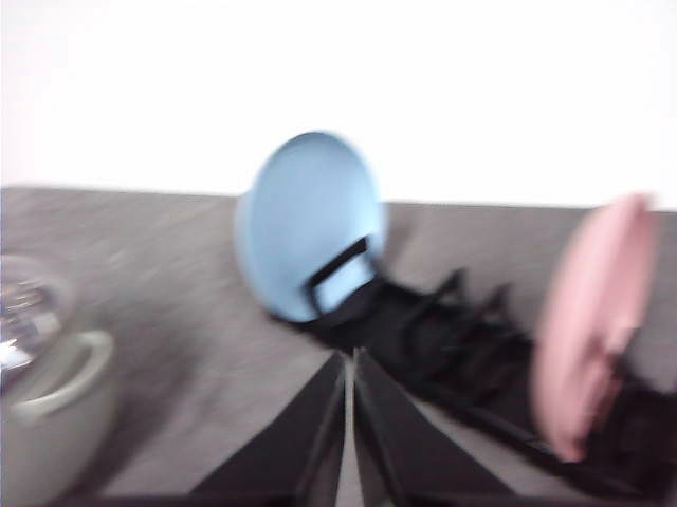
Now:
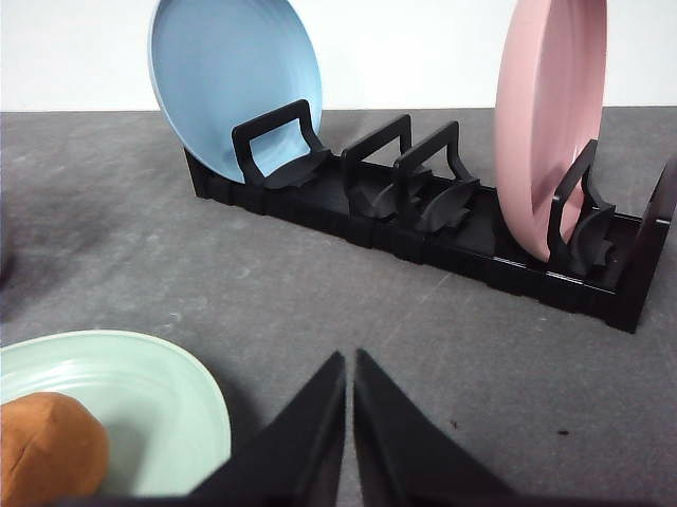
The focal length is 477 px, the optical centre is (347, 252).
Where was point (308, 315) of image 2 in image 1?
hidden
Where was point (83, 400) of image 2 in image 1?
out of view
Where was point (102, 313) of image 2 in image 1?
[196, 467]
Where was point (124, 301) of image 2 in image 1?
[213, 454]
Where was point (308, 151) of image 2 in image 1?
[368, 277]
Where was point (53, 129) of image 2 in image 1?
[140, 217]
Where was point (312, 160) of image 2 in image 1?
[372, 288]
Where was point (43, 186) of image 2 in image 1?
[138, 297]
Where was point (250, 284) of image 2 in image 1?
hidden
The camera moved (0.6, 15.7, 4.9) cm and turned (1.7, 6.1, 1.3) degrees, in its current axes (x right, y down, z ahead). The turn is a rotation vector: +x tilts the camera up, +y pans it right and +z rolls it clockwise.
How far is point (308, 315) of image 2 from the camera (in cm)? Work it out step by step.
In image 1: hidden, so can't triangulate
Depth ≈ 32.6 cm
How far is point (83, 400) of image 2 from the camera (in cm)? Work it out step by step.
In image 1: out of view, so can't triangulate
Depth ≈ 26.8 cm
